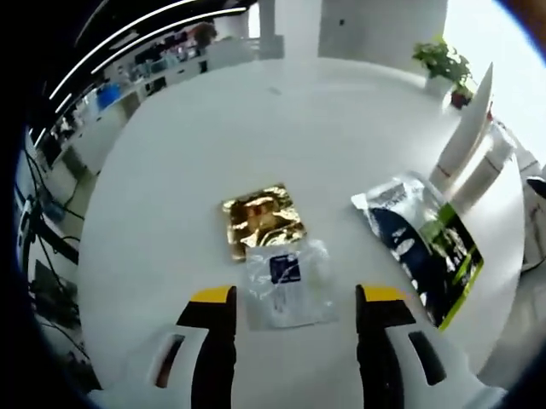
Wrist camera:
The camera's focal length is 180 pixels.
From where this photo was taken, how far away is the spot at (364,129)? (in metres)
0.245 metres.
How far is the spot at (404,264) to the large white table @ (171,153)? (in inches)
12.5 inches.
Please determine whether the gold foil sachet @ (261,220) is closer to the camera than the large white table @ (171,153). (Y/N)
Y.
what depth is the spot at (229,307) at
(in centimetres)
8.1 centimetres.
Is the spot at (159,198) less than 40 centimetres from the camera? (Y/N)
Y.
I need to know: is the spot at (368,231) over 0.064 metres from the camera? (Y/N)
Y.
